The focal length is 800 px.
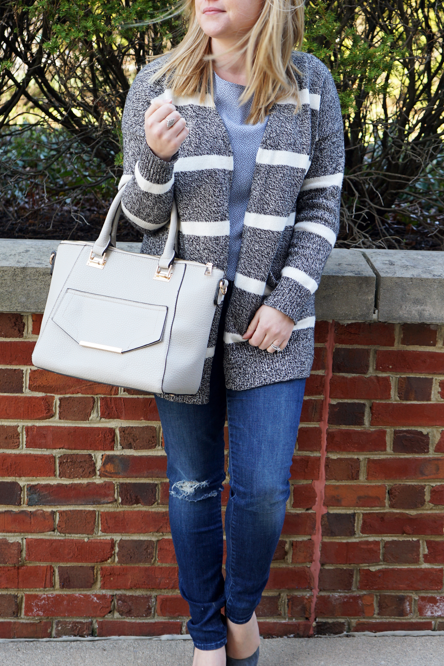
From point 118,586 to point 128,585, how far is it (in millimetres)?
33

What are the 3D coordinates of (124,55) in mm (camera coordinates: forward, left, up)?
(3048, 376, 1073)

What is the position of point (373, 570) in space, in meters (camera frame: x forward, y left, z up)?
(2.66, -0.49, -0.77)

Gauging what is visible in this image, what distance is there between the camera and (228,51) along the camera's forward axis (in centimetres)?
200

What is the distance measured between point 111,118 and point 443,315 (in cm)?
157

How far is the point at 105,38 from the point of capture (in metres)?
2.94

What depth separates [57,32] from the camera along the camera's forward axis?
2821 mm

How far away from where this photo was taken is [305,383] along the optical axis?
92.6 inches

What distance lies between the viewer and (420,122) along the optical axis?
3.27 metres

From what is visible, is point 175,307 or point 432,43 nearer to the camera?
point 175,307

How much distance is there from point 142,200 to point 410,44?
68.6 inches

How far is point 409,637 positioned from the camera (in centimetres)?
268

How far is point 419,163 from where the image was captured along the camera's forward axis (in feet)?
10.9

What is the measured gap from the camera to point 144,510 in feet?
8.39

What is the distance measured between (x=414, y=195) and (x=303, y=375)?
1604 mm

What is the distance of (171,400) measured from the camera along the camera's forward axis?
2.05 m

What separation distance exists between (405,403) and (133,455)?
2.83 ft

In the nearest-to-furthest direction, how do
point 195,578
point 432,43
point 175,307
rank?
1. point 175,307
2. point 195,578
3. point 432,43

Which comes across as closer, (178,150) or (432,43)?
(178,150)

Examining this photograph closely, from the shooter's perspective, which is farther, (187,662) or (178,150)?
(187,662)

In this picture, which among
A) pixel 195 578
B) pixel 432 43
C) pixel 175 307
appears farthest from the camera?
pixel 432 43

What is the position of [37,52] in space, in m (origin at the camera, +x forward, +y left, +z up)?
(3.03, 0.71, 1.08)

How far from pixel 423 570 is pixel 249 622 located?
26.5 inches
